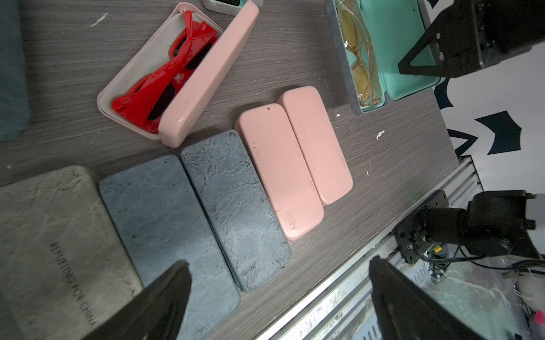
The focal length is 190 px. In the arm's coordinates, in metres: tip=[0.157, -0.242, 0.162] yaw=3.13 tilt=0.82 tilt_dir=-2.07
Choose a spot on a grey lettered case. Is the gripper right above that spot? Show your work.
Grey lettered case: at (53, 235)
Where the gripper would land: (227, 241)
Offset right in the image ~ -0.128 m
Offset up in the image ~ 0.011 m
Image right, in the arm's axes = (cos(yaw), sin(yaw)) = (cos(3.13), sin(3.13)) = (-1.000, 0.012)
Image up, in the arm's axes = (-sin(yaw), cos(yaw)) = (-0.012, -1.000)
Move = offset right * image right + offset up * image up = -0.128 * (-1.000, 0.012) + 0.011 * (-0.012, -1.000) = (0.128, -0.013) m
Target = tip + move = (0.157, -0.242) + (0.128, -0.013) = (0.285, -0.255) m
Distance to move = sqrt(0.128**2 + (-0.013)**2) = 0.129 m
Lined up (within 0.02 m)? 0.129 >= 0.02, so no
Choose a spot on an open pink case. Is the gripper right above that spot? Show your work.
Open pink case: at (206, 74)
Where the gripper would land: (227, 241)
Offset right in the image ~ -0.037 m
Offset up in the image ~ 0.136 m
Image right, in the arm's axes = (cos(yaw), sin(yaw)) = (cos(3.13), sin(3.13)) = (-1.000, 0.012)
Image up, in the arm's axes = (-sin(yaw), cos(yaw)) = (-0.012, -1.000)
Move = offset right * image right + offset up * image up = -0.037 * (-1.000, 0.012) + 0.136 * (-0.012, -1.000) = (0.035, -0.136) m
Target = tip + move = (0.157, -0.242) + (0.035, -0.136) = (0.192, -0.378) m
Distance to move = sqrt(0.035**2 + (-0.136)**2) = 0.140 m
Lined up (within 0.02 m)? 0.140 >= 0.02, so no
